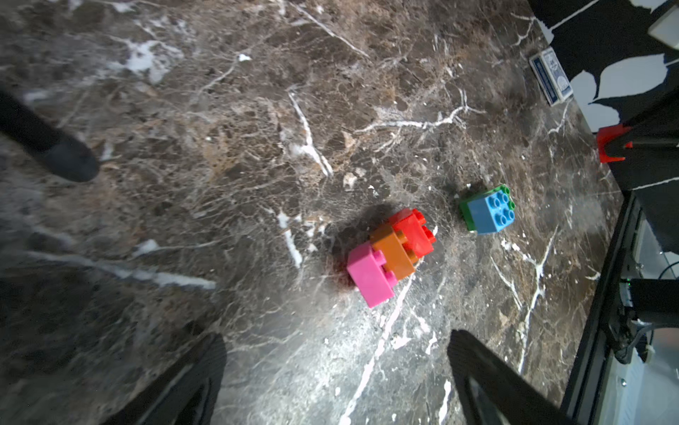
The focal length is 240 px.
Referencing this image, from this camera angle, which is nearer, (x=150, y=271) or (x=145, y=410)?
(x=145, y=410)

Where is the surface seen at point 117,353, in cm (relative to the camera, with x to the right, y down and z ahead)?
(-10.9, 7.0, 12.0)

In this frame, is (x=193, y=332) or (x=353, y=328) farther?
(x=353, y=328)

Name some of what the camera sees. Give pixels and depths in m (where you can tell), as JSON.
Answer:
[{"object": "blue card box", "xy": [551, 79], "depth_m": 0.424}, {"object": "red brick", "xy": [604, 135]}]

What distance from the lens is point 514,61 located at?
411 millimetres

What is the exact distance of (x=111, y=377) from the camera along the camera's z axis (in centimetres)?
11.7

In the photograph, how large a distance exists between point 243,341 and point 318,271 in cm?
6.3

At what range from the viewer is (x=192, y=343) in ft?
0.44

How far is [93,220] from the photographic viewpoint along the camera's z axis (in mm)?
126

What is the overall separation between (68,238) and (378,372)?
20.7 centimetres

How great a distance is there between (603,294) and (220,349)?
0.56 m

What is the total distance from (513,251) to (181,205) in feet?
1.16

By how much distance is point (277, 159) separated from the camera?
0.590ft

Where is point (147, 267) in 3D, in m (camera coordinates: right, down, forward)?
(-0.104, 0.032, 0.132)

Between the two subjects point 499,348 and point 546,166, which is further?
point 546,166

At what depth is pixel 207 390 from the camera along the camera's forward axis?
0.276ft

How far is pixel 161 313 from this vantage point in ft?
0.43

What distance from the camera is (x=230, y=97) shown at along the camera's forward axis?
174 millimetres
